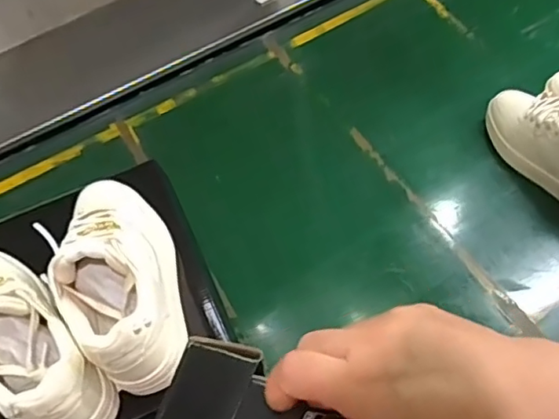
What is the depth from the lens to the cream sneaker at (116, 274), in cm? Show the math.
Edges: (104, 179), (136, 396)
Real size parallel to the image plane ≈ 21.8 cm
Size in the image = √((136 - 104)² + (396 - 179)²) = 219 px
Focal length ≈ 550 px
Depth = focal length × real size / size in the image = 550 × 21.8 / 219 = 54.7 cm
